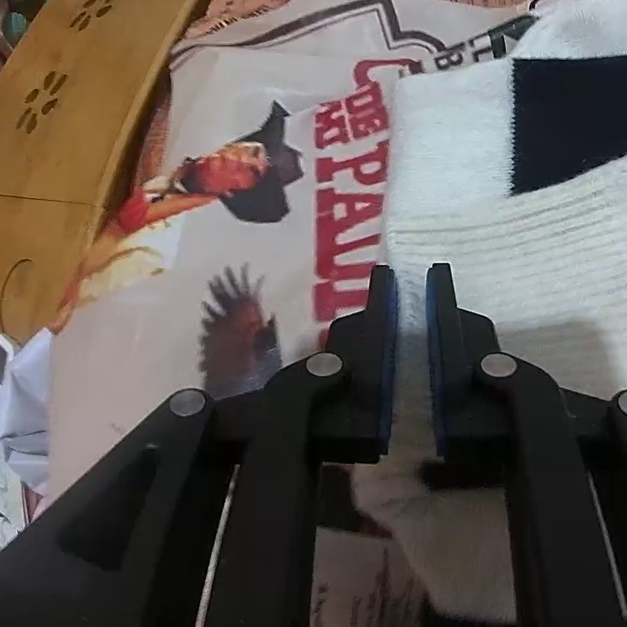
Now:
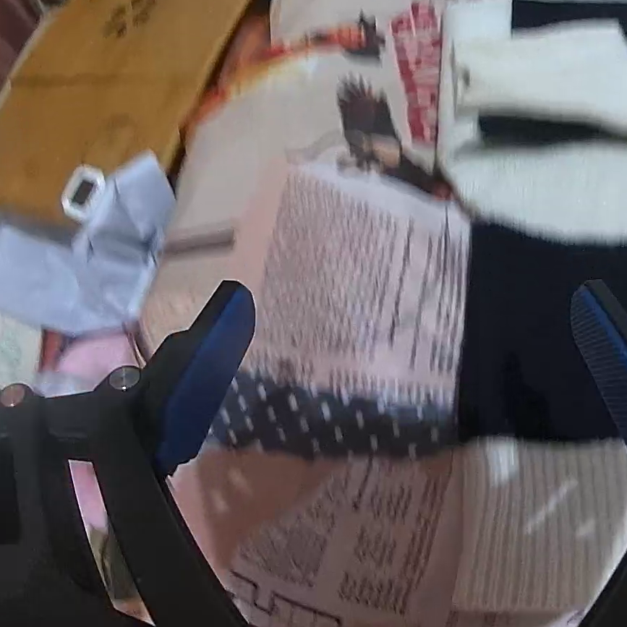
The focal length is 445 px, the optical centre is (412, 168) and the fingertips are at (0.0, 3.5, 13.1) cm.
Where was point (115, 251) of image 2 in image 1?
[34, 444]
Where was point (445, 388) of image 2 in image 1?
out of view
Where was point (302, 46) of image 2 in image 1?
[167, 197]
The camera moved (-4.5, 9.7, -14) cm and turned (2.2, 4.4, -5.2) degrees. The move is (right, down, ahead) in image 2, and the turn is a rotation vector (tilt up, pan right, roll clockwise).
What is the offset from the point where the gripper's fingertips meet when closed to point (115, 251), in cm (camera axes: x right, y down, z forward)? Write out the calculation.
Same point in image 1: (34, 444)
Lens distortion: too large to triangulate
Depth by eye ≈ 27.3 cm
Right of the camera ≈ -22.2 cm
Down from the camera ≈ 6.2 cm
Offset = (right, down, depth) − fingertips = (-22.2, 6.2, 27.3) − (0.0, 3.5, 13.1) = (-22.2, 2.7, 14.2) cm
Between the fingers? no
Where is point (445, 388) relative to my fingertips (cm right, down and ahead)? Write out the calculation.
Same point in image 1: out of view, so can't triangulate
Depth by eye ≈ 17.4 cm
Right of the camera ≈ 1.4 cm
Down from the camera ≈ 9.4 cm
Offset = (right, down, depth) − fingertips = (1.4, 9.4, 17.4) − (0.0, 3.5, 13.1) = (1.4, 5.9, 4.3) cm
Between the fingers? no
